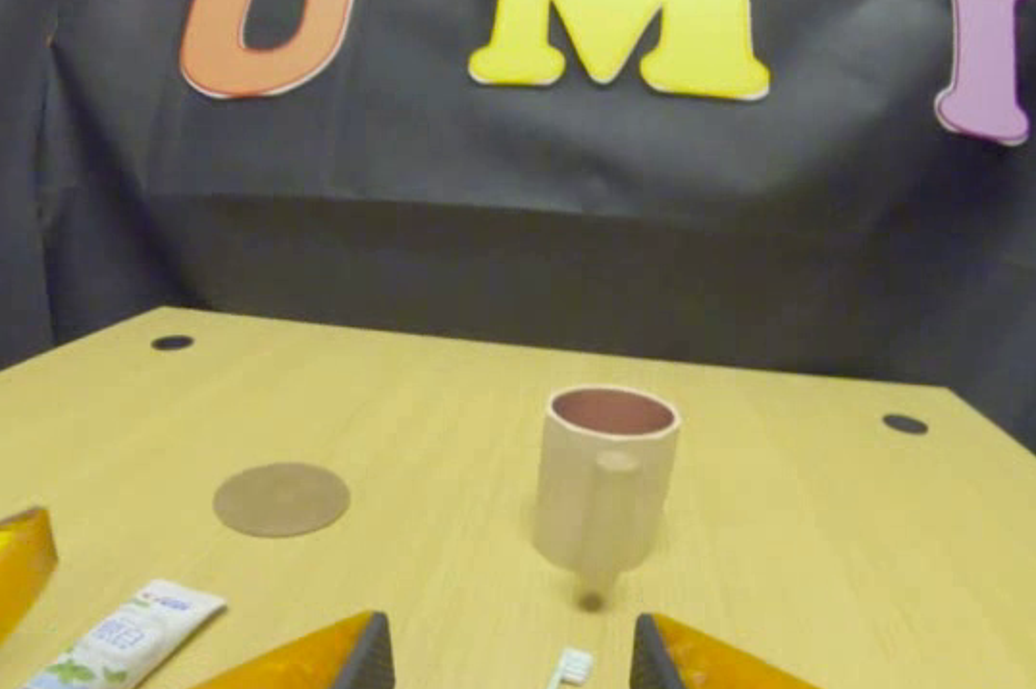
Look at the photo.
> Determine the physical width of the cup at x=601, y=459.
Approximately 2.6 inches
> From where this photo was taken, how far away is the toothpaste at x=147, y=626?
Approximately 8.4 inches
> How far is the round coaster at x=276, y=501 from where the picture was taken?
Approximately 14.1 inches
